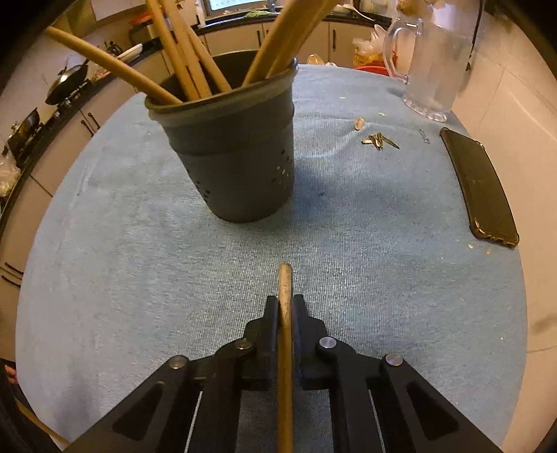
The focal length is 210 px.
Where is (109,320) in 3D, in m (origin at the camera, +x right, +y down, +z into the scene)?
(-0.146, 0.062, 0.130)

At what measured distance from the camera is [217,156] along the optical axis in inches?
3.82

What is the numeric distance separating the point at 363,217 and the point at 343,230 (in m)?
0.020

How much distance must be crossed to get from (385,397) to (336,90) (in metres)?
0.336

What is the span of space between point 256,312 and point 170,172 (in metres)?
0.164

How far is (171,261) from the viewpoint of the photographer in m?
0.148

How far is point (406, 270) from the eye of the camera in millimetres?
133

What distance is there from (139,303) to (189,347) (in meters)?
0.056

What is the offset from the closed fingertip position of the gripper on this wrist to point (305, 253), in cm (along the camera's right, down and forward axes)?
(1.5, -3.1, 1.5)

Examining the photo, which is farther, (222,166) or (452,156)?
(452,156)

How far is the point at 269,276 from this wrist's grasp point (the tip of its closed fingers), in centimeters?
2.2

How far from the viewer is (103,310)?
0.133 metres

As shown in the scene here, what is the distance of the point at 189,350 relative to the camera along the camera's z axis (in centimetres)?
12.1

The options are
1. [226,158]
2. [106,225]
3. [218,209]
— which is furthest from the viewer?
[106,225]

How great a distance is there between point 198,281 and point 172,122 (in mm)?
104

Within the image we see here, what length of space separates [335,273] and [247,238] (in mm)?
65

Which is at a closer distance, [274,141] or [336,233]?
[274,141]

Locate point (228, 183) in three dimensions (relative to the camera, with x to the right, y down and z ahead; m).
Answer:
(-0.031, -0.036, 0.118)

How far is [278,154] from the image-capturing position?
11.4 centimetres

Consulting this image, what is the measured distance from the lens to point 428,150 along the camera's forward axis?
18.4 centimetres

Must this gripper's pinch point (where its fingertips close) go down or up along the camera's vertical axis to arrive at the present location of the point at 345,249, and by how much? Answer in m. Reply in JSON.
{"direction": "up", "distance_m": 0.034}

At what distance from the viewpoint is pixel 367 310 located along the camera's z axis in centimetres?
12.5

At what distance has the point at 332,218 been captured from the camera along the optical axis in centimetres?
15.4

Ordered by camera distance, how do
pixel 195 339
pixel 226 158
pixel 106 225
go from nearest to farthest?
pixel 226 158 < pixel 195 339 < pixel 106 225

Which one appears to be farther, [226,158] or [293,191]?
[293,191]

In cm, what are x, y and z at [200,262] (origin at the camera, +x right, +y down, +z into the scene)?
(-5.9, 1.2, 14.7)

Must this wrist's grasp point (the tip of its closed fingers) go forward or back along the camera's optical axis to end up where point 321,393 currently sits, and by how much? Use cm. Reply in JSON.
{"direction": "back", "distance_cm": 2.3}
